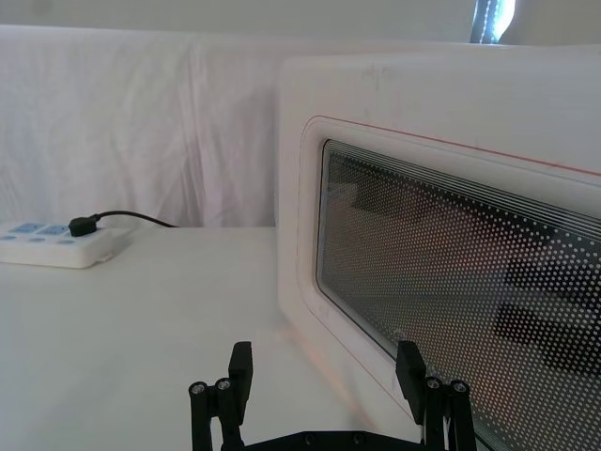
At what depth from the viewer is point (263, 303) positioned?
42.2 centimetres

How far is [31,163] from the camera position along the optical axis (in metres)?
0.628

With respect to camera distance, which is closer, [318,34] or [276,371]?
[276,371]

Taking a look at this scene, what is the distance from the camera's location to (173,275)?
476 mm

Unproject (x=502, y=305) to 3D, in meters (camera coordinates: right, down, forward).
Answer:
(0.093, 0.038, 0.172)

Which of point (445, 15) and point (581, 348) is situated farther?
point (445, 15)

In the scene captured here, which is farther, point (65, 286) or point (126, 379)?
point (65, 286)

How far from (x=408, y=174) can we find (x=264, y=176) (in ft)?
1.609

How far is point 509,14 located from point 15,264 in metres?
1.054

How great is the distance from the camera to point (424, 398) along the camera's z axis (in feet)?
0.514

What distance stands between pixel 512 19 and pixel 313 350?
2.930 ft

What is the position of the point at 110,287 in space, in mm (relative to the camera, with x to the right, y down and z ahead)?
(-232, 76, 444)

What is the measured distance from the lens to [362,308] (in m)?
0.268

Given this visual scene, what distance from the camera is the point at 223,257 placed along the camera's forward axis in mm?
527

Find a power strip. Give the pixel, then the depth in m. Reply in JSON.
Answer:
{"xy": [61, 244], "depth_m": 0.478}

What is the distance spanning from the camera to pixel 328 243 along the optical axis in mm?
295

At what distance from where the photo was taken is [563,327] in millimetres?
150

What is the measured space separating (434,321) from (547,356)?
0.061m
